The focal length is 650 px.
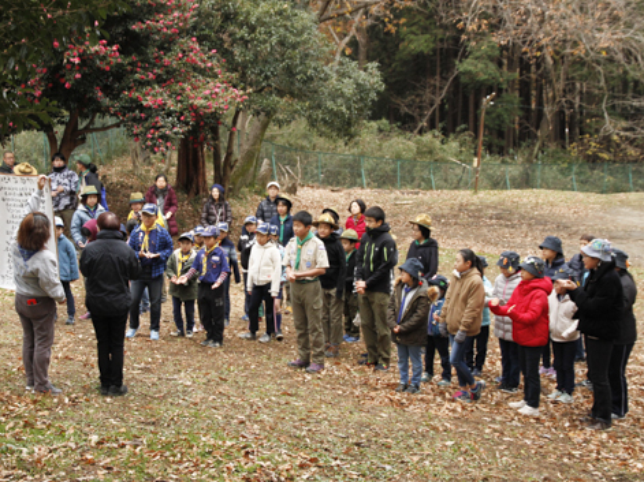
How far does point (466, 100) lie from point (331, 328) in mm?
42421

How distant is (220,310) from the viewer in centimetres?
889

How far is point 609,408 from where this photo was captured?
23.5ft

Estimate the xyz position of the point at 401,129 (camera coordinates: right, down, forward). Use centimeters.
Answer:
(576, -817, 4764)

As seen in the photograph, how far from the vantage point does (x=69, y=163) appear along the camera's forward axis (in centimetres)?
1939

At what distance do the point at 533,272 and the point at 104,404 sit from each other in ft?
15.4

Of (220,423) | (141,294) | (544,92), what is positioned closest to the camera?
(220,423)

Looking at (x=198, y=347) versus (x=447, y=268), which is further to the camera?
(x=447, y=268)

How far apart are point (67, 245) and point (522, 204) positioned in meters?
23.1

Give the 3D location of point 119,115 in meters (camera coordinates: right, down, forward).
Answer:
(-4.67, -2.90, 14.77)

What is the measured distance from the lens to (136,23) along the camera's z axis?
48.2ft

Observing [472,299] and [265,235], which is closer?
[472,299]

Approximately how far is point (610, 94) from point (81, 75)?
36235mm

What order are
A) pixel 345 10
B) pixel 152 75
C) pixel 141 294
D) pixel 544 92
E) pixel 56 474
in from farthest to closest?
pixel 544 92 → pixel 345 10 → pixel 152 75 → pixel 141 294 → pixel 56 474

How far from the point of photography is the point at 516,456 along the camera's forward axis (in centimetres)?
632

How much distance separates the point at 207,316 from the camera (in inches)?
351

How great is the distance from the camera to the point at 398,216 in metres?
26.3

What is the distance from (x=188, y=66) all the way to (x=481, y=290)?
10.4 metres

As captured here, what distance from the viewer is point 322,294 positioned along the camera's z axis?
8337 millimetres

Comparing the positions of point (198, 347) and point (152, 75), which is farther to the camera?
point (152, 75)

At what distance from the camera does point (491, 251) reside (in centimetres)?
2111

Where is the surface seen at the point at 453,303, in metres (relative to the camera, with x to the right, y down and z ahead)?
(1.49, 0.72, 7.49)

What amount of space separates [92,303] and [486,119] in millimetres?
40486
